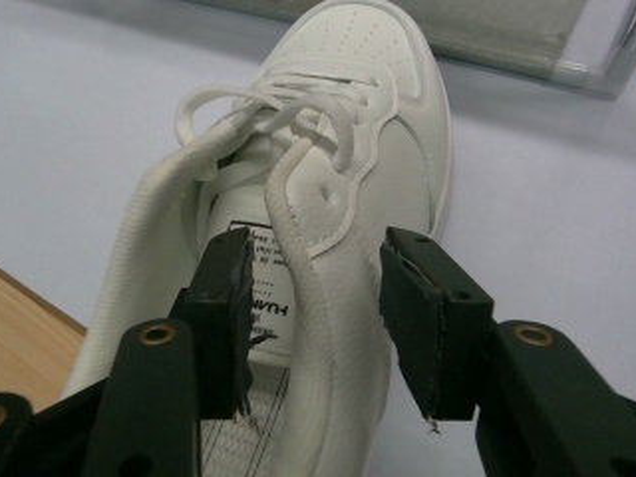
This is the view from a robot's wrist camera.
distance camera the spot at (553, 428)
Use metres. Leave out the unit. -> 0.05
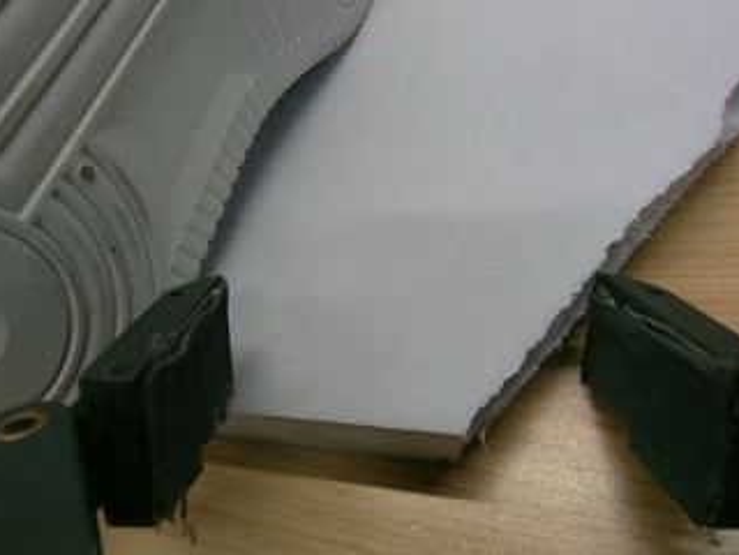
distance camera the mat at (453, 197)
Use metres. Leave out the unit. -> 0.13
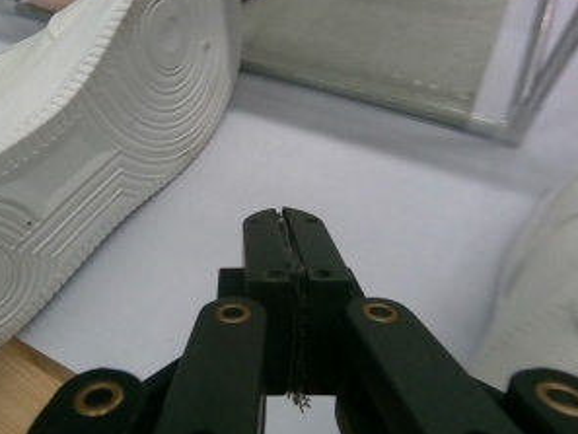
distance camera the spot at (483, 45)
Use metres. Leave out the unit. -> 0.34
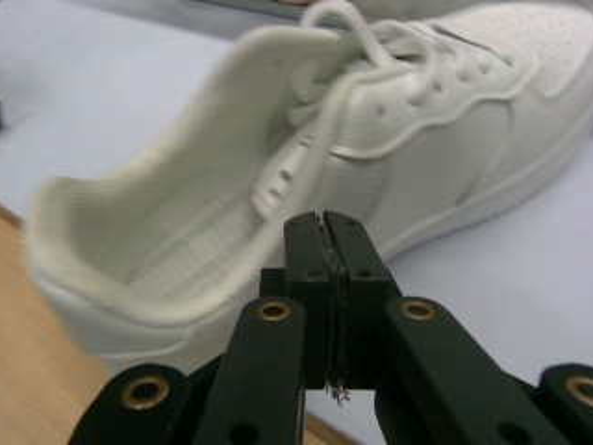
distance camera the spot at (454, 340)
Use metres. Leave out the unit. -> 0.06
